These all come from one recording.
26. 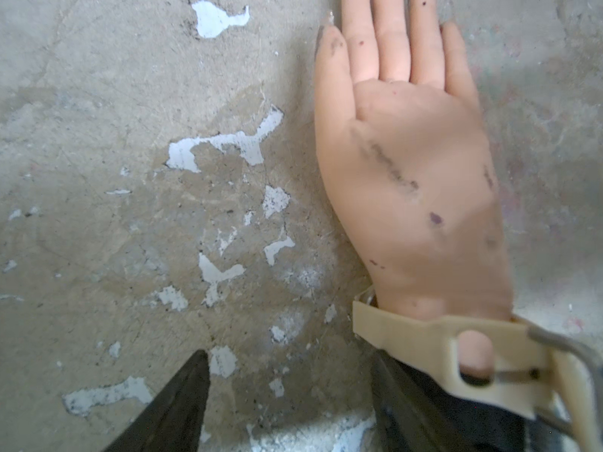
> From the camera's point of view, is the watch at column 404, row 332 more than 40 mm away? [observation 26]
Yep
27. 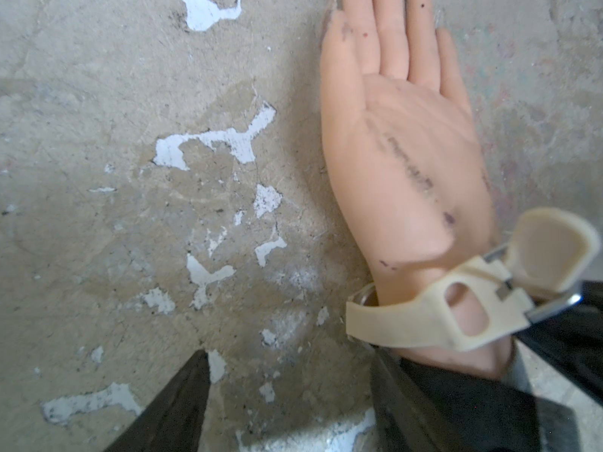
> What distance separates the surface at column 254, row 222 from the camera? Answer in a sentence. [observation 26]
Measured from the camera, the surface at column 254, row 222 is 125 mm away.
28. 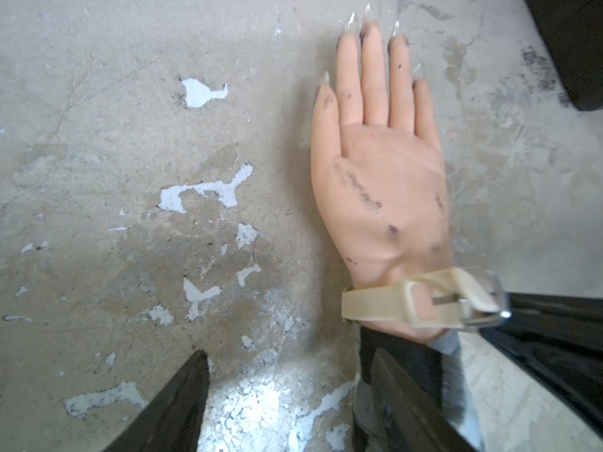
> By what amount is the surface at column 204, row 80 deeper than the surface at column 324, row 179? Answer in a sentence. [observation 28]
The offset in depth of the surface at column 204, row 80 relative to the surface at column 324, row 179 is 31 mm.
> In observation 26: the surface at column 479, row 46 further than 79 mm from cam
Yep
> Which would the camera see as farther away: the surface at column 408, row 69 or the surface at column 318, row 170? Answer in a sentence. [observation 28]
Of the pair the surface at column 408, row 69 and the surface at column 318, row 170, the one farther out is the surface at column 408, row 69.
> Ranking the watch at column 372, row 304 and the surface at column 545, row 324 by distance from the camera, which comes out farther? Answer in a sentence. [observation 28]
Comparing the watch at column 372, row 304 with the surface at column 545, row 324, the object at greater depth is the watch at column 372, row 304.
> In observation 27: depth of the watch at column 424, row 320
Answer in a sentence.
The z-distance from the camera to the watch at column 424, row 320 is 81 mm.
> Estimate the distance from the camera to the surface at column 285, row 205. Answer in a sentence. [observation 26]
The surface at column 285, row 205 lies at roughly 129 mm from the camera.
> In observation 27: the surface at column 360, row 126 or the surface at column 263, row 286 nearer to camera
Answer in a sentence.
When the surface at column 360, row 126 and the surface at column 263, row 286 are compared by distance to the camera, the closer is the surface at column 360, row 126.
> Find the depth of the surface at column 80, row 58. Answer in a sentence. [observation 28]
The z-distance from the camera to the surface at column 80, row 58 is 152 mm.
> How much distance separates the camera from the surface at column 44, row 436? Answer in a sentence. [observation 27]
The estimated depth of the surface at column 44, row 436 from the camera is 94 mm.
